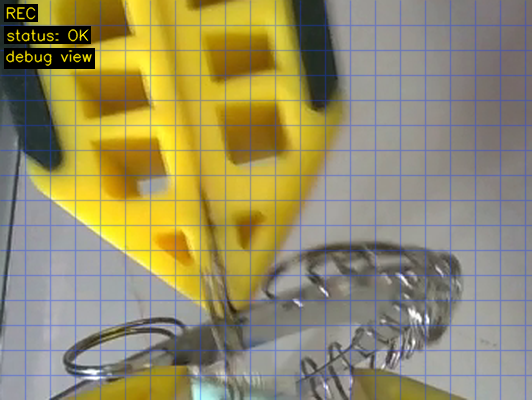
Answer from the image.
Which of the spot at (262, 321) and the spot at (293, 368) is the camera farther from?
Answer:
the spot at (293, 368)
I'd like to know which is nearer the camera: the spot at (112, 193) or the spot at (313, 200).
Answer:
the spot at (112, 193)
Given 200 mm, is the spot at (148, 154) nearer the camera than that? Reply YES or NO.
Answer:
YES
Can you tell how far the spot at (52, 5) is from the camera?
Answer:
91 mm
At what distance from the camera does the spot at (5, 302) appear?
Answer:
299 mm
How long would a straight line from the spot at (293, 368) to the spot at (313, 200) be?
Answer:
88 mm
